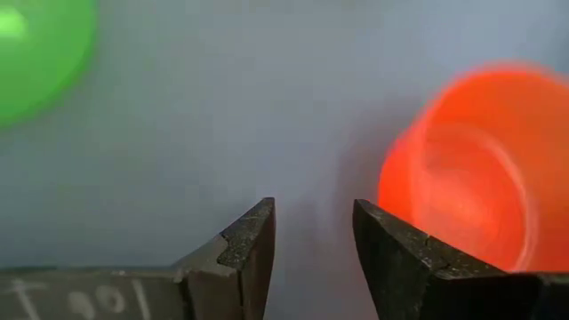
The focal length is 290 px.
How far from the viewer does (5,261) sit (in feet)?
0.354

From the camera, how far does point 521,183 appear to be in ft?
0.500

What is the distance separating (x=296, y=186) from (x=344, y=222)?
0.102 ft

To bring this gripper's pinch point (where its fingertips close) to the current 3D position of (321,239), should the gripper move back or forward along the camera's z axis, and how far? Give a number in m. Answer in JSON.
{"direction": "forward", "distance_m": 0.032}

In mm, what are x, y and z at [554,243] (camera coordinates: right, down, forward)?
(129, 40, 138)

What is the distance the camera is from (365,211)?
92mm

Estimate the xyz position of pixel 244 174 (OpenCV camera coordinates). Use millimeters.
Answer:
(-20, 7, 139)

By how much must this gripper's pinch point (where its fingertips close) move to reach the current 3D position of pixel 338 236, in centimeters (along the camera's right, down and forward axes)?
(1.5, 1.9, 3.5)

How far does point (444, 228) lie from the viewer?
146 mm

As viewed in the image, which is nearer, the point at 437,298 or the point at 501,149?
the point at 437,298

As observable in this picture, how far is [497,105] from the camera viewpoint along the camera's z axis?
0.463 feet

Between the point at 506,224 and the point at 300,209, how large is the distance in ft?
0.359

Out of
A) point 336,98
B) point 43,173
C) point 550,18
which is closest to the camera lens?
point 43,173

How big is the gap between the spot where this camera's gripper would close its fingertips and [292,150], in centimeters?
4.6

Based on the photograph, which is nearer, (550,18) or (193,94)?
(193,94)

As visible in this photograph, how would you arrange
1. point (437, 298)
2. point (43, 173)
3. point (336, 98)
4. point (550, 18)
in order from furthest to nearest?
point (550, 18) > point (336, 98) > point (43, 173) > point (437, 298)

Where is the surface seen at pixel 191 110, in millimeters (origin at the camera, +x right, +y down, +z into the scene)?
(-47, -25, 141)

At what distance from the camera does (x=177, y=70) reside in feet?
0.472

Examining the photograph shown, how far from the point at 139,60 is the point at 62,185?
67 mm

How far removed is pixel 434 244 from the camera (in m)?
0.069

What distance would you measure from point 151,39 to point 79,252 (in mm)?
104

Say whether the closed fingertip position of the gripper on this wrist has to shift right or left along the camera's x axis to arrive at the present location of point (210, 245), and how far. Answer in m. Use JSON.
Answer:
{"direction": "left", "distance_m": 0.029}

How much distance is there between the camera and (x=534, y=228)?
0.479ft

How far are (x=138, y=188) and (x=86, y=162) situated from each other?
25mm

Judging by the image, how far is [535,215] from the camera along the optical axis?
0.483 ft

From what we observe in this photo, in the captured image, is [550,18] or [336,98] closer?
[336,98]

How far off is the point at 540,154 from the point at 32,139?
9.40 inches
